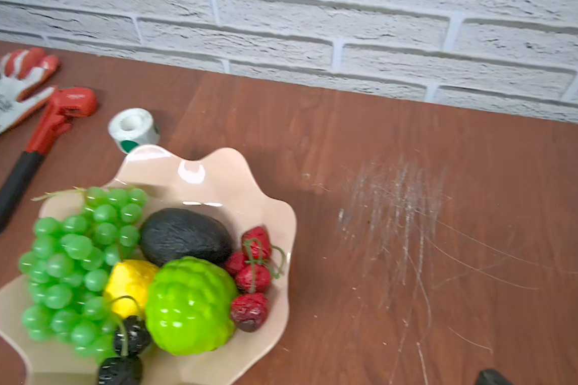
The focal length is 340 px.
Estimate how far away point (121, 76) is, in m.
0.54
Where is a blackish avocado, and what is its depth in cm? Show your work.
Location: (178, 234)
Endpoints: (140, 237), (231, 237)
Span in pixels = 231 − 140 = 91 px
Actual span ≈ 8.2 cm
Depth = focal length × actual span / span in pixels = 340 × 8.2 / 91 = 30.6 cm
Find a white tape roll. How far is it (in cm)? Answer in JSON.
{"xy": [135, 131], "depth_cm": 43.4}
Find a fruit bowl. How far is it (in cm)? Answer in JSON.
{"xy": [212, 185], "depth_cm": 37.1}
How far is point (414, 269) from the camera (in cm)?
36.0
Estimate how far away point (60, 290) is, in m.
0.27
